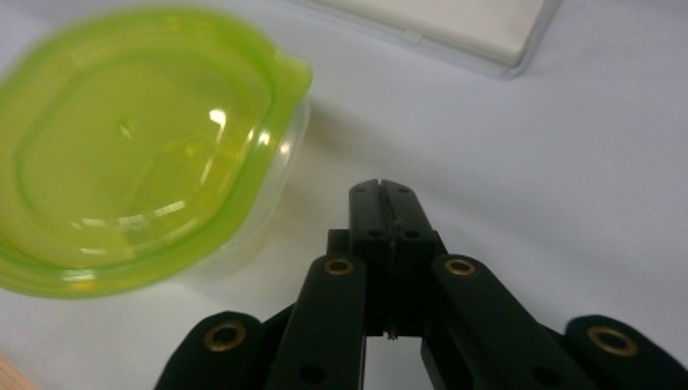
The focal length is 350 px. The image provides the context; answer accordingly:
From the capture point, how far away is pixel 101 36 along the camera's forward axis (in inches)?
4.88

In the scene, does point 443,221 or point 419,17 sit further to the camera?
point 419,17

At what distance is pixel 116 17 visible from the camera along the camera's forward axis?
0.411 feet

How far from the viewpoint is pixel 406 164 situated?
0.544 ft

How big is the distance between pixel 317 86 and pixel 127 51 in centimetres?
9.1

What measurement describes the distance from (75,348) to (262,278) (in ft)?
0.254

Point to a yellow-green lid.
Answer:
(137, 153)

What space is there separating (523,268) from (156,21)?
0.167m

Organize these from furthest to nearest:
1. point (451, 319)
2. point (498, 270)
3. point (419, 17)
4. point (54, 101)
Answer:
1. point (419, 17)
2. point (498, 270)
3. point (54, 101)
4. point (451, 319)

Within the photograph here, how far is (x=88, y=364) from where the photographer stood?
13.6 cm

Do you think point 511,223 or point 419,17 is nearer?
point 511,223

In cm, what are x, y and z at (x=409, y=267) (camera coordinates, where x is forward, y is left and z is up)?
(7.9, -1.5, -1.6)

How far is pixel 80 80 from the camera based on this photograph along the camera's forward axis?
122mm

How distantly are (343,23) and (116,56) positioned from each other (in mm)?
127

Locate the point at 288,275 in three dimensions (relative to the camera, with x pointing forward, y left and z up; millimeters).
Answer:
(147, 23, -34)

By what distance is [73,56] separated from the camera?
123 millimetres

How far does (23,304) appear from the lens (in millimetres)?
148

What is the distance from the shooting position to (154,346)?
13.8 cm
